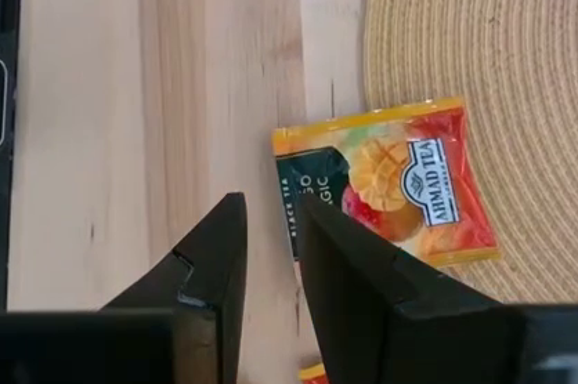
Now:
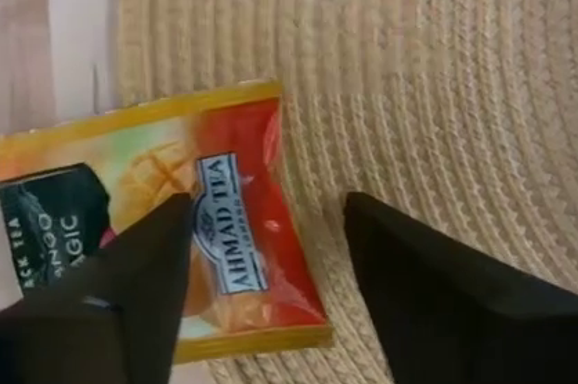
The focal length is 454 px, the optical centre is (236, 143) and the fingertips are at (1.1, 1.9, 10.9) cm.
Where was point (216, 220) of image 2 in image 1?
[425, 179]
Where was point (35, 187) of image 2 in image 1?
[300, 160]
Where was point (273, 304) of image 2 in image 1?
[461, 232]
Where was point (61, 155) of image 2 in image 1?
[317, 141]
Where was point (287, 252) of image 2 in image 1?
[472, 199]
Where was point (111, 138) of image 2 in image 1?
[350, 131]
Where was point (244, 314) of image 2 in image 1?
[438, 241]
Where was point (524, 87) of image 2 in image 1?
out of view
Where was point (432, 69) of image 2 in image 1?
[569, 92]
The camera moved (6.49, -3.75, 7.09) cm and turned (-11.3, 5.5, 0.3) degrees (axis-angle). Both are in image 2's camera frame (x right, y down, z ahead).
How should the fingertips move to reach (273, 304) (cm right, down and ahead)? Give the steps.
Match in image 1: (461, 232)
Lens distortion: small
Corrected for the turn = (461, 232) rotated by (11.3, -5.5, -0.3) degrees = (406, 139)
Shift in y = 139 - 304 = -165 px
Pixels from centre = 139 - 143 = -4 px
Depth = (focal length * move down - pixels from centre * move ahead) / shift = (454 * (-3.75) - (-4) * 7.09) / (-165) = (-1702.5 - (-28.36)) / (-165) = -1674.14 / (-165) = 10.1 cm
Right of the camera = (x - centre x) * depth / focal length = (273 - 236) * 10.1 / 454 = 0.8 cm
Down from the camera = (y - centre y) * depth / focal length = (304 - 143) * 10.1 / 454 = 3.6 cm
Offset = (right, down, depth) - fingertips = (0.8, 3.6, 10.1) - (1.1, 1.9, 10.9) = (-0.3, 1.7, -0.8) cm
Between the fingers? maybe
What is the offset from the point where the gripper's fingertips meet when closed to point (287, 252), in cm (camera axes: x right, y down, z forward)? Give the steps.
Match in image 1: (472, 199)
Lens distortion: small
Corrected for the turn = (472, 199) rotated by (11.3, -5.5, -0.3) degrees = (418, 108)
Shift in y = 108 - 252 = -144 px
Pixels from centre = 108 - 143 = -35 px
Depth = (focal length * move down - pixels from centre * move ahead) / shift = (454 * (-3.75) - (-35) * 7.09) / (-144) = (-1702.5 - (-248.15)) / (-144) = -1454.35 / (-144) = 10.1 cm
Right of the camera = (x - centre x) * depth / focal length = (287 - 236) * 10.1 / 454 = 1.1 cm
Down from the camera = (y - centre y) * depth / focal length = (252 - 143) * 10.1 / 454 = 2.4 cm
Offset = (right, down, depth) - fingertips = (1.1, 2.4, 10.1) - (1.1, 1.9, 10.9) = (0.0, 0.5, -0.8) cm
Between the fingers? yes
